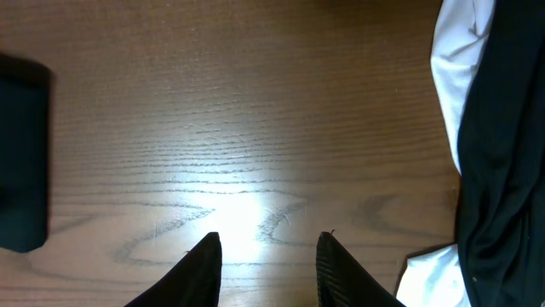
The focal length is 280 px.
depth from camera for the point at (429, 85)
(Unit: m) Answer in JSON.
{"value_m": 0.217}
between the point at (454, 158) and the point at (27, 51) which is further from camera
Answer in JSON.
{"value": "point at (454, 158)"}
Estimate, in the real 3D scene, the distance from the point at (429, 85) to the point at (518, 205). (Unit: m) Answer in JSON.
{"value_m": 0.130}
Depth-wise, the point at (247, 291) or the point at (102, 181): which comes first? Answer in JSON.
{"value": "point at (102, 181)"}
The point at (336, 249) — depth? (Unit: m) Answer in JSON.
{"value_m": 0.078}
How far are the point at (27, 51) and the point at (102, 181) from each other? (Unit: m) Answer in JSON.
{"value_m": 0.110}
